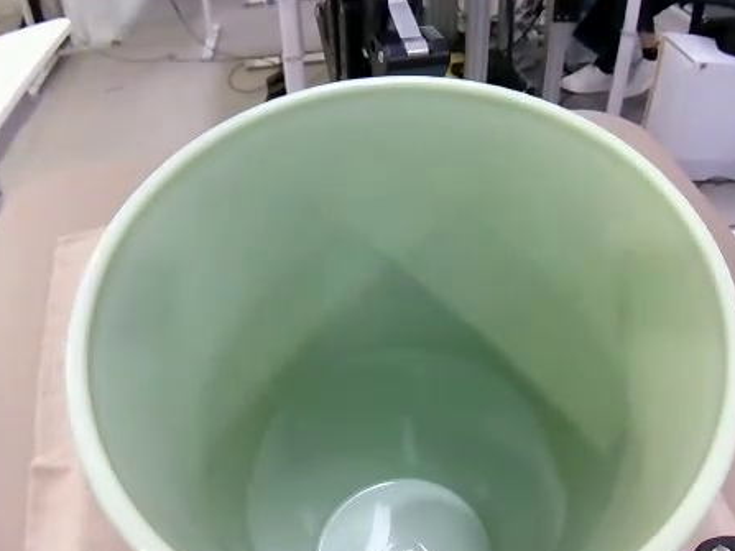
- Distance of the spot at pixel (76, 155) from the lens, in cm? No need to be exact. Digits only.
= 222
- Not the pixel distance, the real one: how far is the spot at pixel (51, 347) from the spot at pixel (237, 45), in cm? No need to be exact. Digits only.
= 291
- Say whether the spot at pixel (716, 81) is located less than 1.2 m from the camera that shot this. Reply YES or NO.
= NO
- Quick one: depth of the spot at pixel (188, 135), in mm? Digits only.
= 2271
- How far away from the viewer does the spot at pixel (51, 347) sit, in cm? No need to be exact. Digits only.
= 34
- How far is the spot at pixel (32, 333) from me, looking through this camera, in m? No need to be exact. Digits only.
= 0.35
